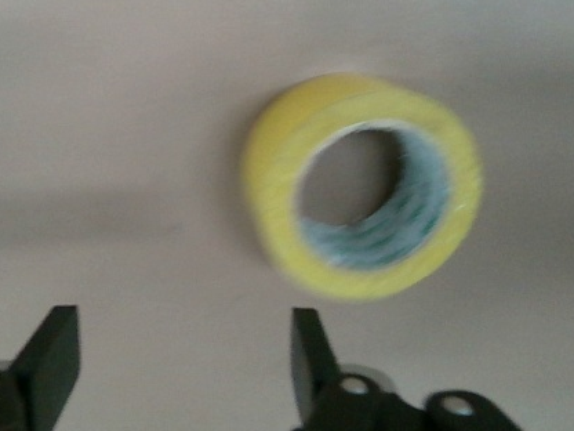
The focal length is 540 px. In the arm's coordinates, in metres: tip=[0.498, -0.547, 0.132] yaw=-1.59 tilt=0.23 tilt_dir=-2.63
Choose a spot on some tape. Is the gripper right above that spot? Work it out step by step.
Tape: pixel (364, 185)
Where the gripper would land: (168, 195)
Error right in the image ≈ 0.111 m
Error up in the image ≈ -0.001 m
Image right, in the arm's axes = (cos(yaw), sin(yaw)) = (cos(-1.59), sin(-1.59)) = (-0.019, -1.000)
Image up, in the arm's axes = (-sin(yaw), cos(yaw)) = (1.000, -0.019)
Move = error right × image right + error up × image up = 0.111 × (-0.019, -1.000) + (-0.001) × (1.000, -0.019) = (-0.003, -0.111) m
Goal = tip + move = (0.498, -0.547) + (-0.003, -0.111) = (0.495, -0.658) m
Distance to move = √((-0.003)² + (-0.111)²) = 0.111 m
Lined up (within 0.02 m)? 0.111 ≥ 0.02, so no
